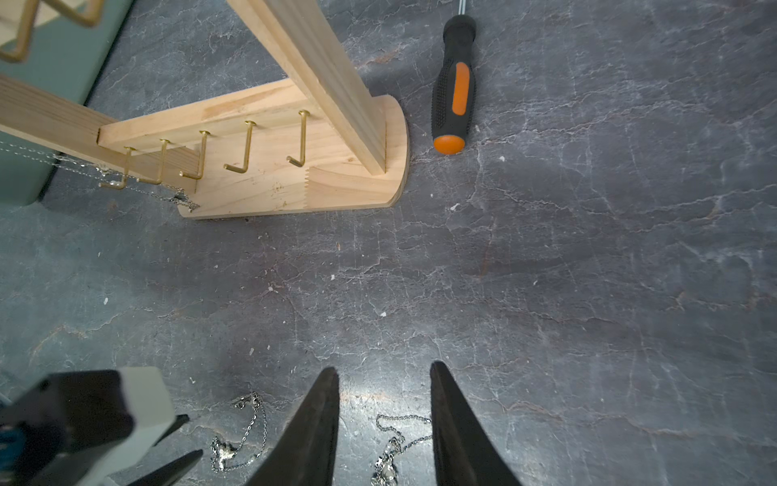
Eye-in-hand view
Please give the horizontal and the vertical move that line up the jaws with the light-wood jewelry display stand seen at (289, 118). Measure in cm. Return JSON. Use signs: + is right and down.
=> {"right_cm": -6.0, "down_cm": -7.2}
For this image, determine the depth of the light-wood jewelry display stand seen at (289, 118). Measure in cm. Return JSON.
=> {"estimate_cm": 17.2}
